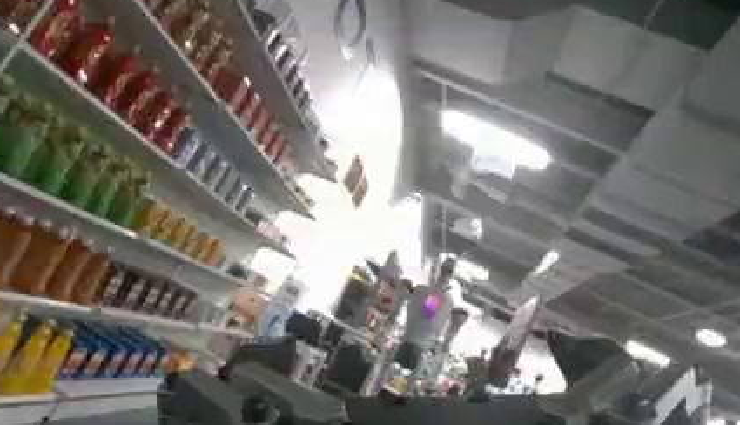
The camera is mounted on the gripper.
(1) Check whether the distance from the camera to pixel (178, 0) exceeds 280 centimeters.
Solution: No
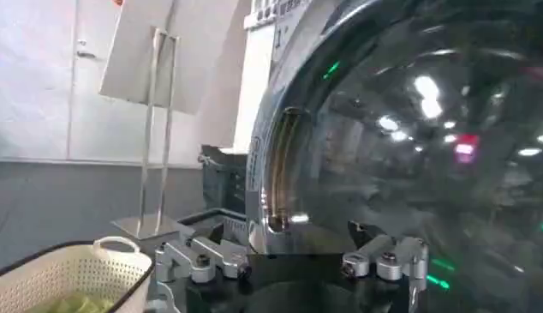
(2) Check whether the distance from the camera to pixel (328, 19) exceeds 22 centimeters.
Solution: Yes
